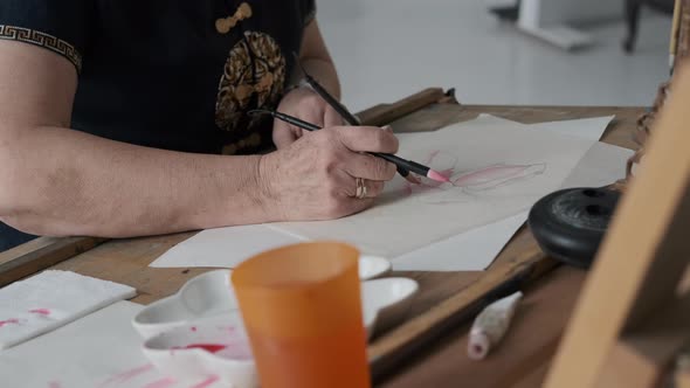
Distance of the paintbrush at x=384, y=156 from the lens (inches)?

62.0 inches, roughly.

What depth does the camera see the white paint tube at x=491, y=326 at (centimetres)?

That's 120.9 centimetres.

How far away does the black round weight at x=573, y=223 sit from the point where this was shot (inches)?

51.1 inches, roughly.

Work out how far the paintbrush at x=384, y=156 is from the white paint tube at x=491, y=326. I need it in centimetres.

40.8 centimetres

